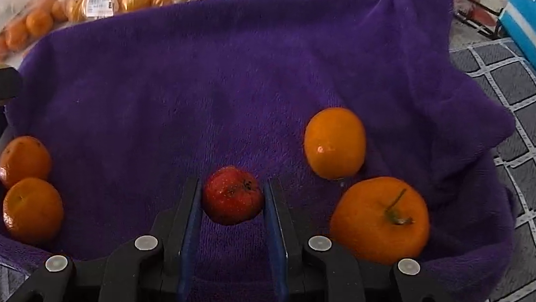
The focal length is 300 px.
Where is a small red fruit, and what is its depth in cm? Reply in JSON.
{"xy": [232, 200], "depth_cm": 10.5}
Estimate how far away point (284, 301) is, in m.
0.065
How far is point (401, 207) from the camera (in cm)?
9.3
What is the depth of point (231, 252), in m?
0.128
